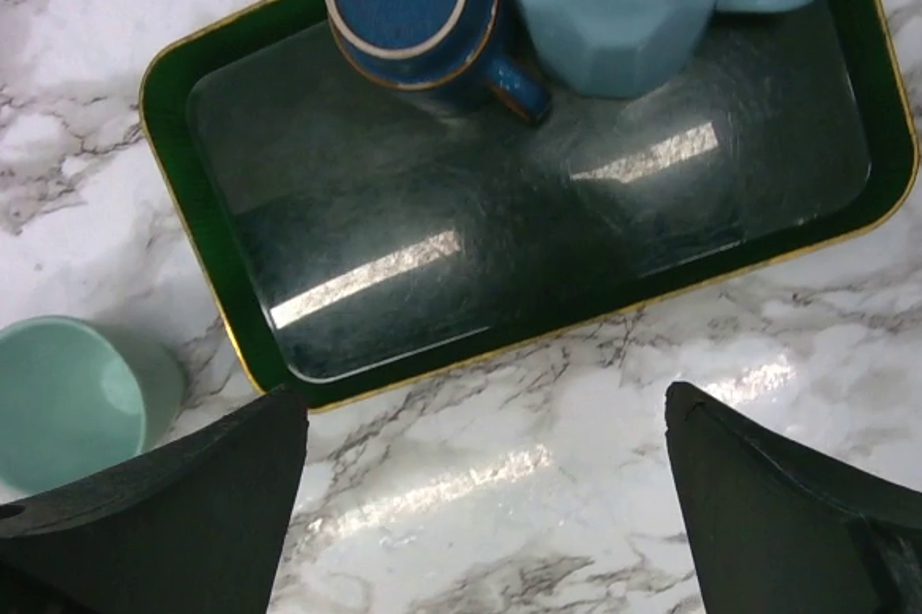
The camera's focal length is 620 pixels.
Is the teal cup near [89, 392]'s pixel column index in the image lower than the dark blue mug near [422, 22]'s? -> yes
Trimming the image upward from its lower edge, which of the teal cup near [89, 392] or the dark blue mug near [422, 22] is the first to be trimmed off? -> the teal cup
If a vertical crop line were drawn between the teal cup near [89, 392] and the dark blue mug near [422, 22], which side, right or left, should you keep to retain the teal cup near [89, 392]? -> left
